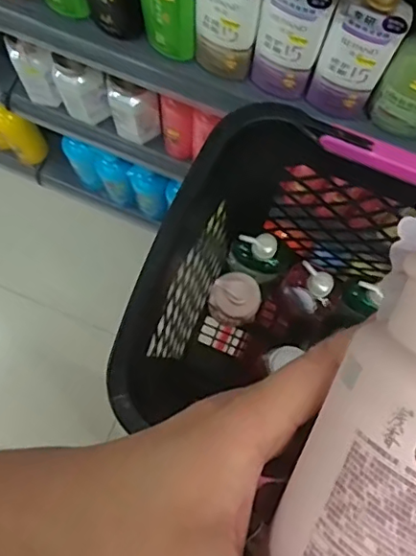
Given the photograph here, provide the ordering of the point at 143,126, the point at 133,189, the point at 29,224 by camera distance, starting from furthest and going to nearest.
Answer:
the point at 29,224 → the point at 133,189 → the point at 143,126

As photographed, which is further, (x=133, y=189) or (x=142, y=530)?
(x=133, y=189)

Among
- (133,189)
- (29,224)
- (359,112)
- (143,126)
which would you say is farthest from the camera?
(29,224)

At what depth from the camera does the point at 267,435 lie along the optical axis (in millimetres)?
211

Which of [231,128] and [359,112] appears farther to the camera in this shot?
[359,112]

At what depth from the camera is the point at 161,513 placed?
20.4 centimetres

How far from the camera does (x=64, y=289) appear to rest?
1645 mm

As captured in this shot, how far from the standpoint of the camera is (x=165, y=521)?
20.3 centimetres

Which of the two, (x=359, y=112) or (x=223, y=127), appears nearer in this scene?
(x=223, y=127)

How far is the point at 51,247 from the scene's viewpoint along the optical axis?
5.199 feet

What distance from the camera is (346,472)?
0.180 metres

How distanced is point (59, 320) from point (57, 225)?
1.015 feet

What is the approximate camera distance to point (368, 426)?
17.6 cm

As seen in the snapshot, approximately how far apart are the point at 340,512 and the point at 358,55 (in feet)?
1.668

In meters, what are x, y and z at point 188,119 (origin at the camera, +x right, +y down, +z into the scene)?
(-0.033, -0.266, 0.913)

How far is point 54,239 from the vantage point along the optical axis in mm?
1564

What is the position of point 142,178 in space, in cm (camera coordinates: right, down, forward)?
(-14.0, -21.2, 116.8)

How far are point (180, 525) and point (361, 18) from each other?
48.8cm

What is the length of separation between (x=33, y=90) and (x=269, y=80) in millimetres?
527

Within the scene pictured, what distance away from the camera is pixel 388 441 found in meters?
0.170

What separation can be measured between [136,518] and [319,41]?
53.4cm

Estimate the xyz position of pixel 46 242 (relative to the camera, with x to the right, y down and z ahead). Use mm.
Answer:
(-458, -104, 1574)

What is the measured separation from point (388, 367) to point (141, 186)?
106.6 cm
